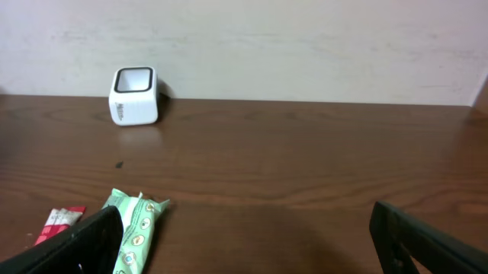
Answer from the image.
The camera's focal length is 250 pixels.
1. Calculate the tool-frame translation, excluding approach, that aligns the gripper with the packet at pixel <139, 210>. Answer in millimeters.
Left by 110 millimeters, down by 111 millimeters
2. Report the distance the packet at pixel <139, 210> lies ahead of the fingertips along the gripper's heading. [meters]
~0.134 meters
